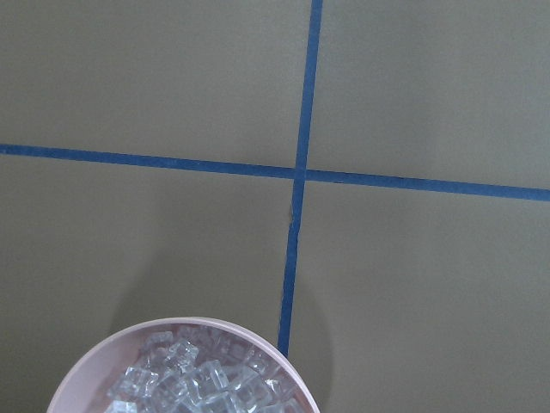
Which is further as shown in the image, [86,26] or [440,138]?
[86,26]

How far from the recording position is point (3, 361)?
377mm

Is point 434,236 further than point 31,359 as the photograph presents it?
No

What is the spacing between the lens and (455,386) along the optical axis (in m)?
0.343

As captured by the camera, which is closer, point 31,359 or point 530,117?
point 530,117

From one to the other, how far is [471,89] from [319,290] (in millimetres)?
226

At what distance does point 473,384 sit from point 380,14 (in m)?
0.340

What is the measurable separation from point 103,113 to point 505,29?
0.381 meters

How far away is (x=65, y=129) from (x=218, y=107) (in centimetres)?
15.2

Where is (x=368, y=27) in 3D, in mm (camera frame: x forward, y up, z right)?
(368, 165, 85)

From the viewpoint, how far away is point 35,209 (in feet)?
1.257

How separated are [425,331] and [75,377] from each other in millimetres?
281

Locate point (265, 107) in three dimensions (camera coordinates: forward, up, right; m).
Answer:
(0.371, 0.091, -0.010)

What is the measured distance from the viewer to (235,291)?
363mm

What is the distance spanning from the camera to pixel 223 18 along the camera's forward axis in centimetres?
37.9

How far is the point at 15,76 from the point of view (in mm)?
393

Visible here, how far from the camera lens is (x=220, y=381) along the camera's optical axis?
298 millimetres

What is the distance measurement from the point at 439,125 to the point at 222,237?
221mm

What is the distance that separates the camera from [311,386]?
352 mm

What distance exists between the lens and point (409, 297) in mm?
351

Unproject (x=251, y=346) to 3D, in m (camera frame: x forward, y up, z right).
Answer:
(0.289, -0.103, -0.018)
